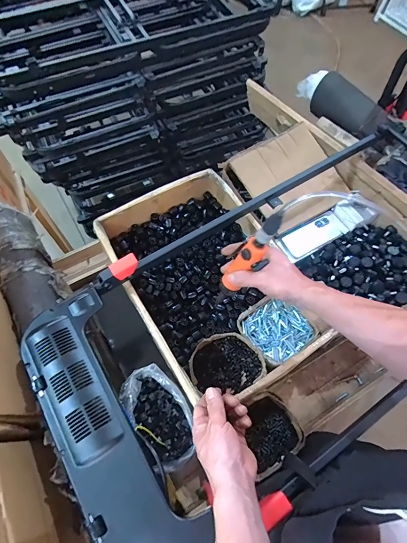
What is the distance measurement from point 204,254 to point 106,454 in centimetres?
49.7

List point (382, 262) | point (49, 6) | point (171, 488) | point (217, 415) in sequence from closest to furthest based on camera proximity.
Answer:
point (217, 415) → point (171, 488) → point (382, 262) → point (49, 6)

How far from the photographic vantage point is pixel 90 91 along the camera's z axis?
1.137 meters

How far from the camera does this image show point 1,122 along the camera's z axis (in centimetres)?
102.7

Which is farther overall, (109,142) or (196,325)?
(109,142)

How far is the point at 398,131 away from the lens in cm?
87.1

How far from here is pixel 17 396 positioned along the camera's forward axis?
56.7 centimetres

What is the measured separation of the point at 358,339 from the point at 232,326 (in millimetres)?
346

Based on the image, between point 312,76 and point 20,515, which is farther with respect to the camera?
point 312,76

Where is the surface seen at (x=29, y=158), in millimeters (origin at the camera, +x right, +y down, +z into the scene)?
(-659, -426, 1191)

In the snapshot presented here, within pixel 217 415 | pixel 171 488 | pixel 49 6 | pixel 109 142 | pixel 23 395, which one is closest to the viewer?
pixel 217 415

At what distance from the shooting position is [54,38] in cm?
137.9

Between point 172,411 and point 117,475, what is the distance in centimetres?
13.5

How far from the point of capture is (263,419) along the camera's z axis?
72.2cm

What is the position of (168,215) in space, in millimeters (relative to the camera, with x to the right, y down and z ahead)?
(-96, -154, 870)

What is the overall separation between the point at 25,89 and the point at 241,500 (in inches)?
49.49

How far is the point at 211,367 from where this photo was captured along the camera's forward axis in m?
0.729

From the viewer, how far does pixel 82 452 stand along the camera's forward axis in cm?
50.1

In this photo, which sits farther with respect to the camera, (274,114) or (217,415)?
(274,114)

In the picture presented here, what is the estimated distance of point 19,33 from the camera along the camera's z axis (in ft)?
5.309

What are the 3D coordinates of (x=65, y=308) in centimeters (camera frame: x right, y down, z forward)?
(-26.7, 7.2, 60.8)

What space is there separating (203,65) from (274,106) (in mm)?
432

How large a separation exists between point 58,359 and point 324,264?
65.3 centimetres
